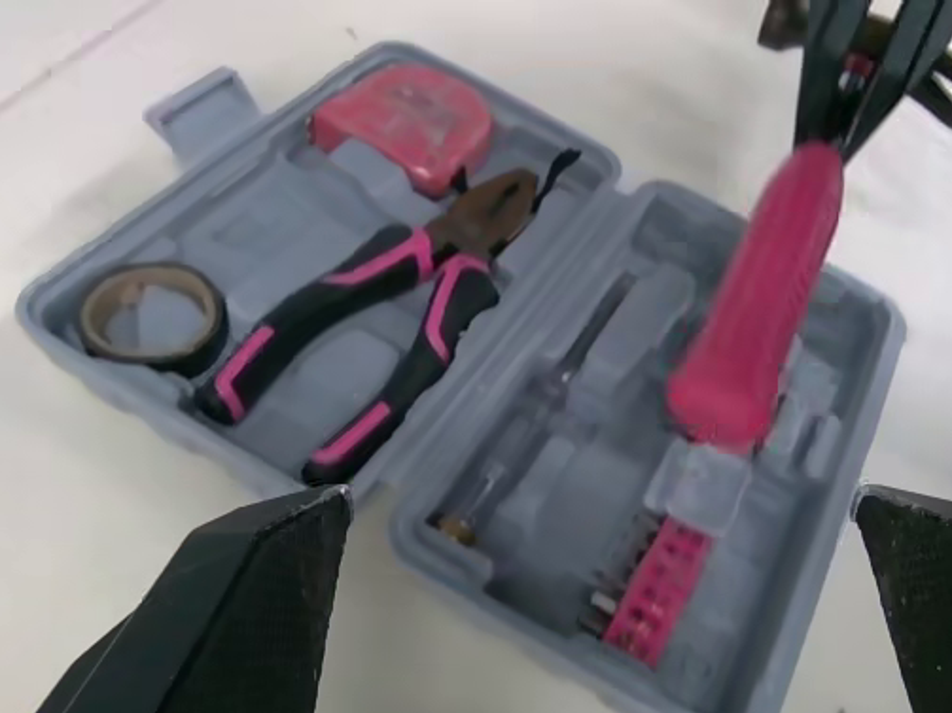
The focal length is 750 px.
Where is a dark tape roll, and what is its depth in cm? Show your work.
Pixel: (122, 288)
Endpoints: (86, 299), (225, 329)
Size in the image = √((225 - 86)² + (329 - 299)²) = 142 px
Physical size ≈ 4.2 cm
Depth = focal length × physical size / size in the image = 750 × 4.2 / 142 = 22.2 cm
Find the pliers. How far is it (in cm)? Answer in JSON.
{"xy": [453, 250], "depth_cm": 25.9}
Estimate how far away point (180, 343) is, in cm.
22.5
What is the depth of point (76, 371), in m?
0.212
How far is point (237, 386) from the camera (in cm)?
21.1
